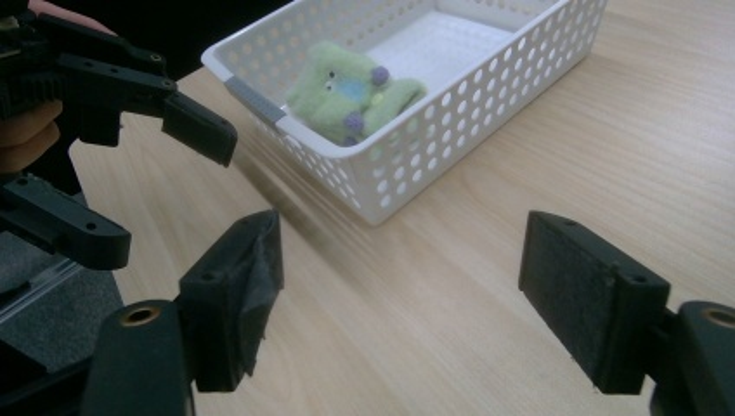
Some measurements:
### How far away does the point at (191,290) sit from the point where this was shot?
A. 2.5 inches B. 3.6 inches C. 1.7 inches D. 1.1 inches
A. 2.5 inches

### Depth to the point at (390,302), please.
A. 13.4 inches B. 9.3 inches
B. 9.3 inches

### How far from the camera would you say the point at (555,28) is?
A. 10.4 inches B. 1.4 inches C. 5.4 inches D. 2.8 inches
A. 10.4 inches

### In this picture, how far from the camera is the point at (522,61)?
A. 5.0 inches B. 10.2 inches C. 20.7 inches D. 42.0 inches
B. 10.2 inches

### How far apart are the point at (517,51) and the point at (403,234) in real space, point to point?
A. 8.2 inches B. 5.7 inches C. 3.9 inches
B. 5.7 inches

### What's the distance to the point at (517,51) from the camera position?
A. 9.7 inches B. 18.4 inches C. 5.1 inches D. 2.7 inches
A. 9.7 inches

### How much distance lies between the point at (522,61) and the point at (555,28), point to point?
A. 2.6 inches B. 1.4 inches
B. 1.4 inches

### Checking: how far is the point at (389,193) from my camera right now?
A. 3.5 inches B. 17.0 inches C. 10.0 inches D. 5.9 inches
C. 10.0 inches

